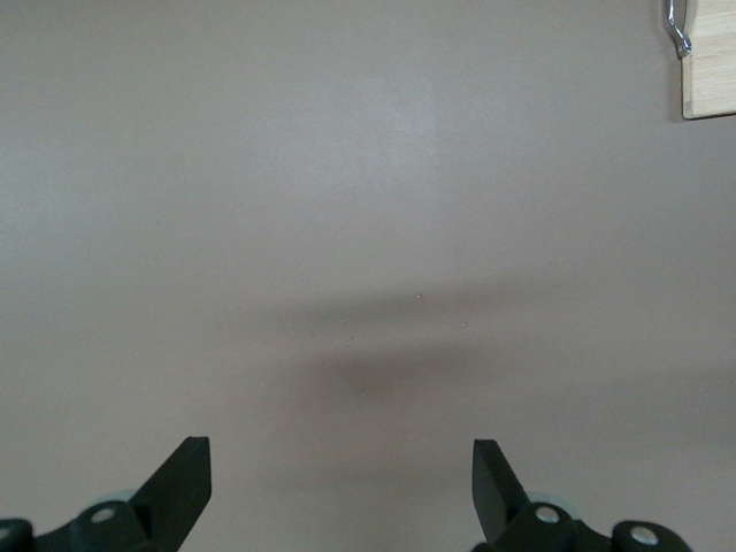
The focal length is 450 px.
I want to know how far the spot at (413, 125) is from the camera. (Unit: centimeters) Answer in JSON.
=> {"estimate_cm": 46.8}
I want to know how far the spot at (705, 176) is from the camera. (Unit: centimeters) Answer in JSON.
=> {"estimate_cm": 46.2}
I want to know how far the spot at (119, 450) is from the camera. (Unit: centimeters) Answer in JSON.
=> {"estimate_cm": 54.7}
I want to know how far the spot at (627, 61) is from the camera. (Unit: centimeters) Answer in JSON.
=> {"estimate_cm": 44.7}
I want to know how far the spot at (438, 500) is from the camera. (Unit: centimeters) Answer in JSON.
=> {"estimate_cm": 53.7}
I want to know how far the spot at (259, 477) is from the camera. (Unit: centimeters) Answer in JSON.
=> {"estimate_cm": 54.4}
